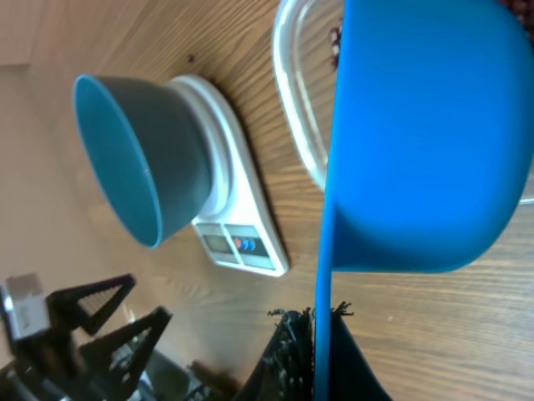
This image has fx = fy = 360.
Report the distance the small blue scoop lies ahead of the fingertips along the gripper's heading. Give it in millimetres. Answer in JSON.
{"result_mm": 24}
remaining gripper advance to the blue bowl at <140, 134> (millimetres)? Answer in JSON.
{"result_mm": 198}
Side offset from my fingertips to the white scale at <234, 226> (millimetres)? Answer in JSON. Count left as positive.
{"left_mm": 96}
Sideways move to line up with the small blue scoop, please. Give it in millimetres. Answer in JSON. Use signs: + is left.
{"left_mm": -34}
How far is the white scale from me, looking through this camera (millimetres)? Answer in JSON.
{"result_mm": 389}
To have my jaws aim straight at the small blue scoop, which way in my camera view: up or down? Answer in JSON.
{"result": "up"}
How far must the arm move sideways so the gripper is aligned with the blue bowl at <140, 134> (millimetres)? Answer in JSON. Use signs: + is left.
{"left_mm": 140}
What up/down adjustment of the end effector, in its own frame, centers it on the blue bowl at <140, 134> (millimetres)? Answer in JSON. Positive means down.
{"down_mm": -2}
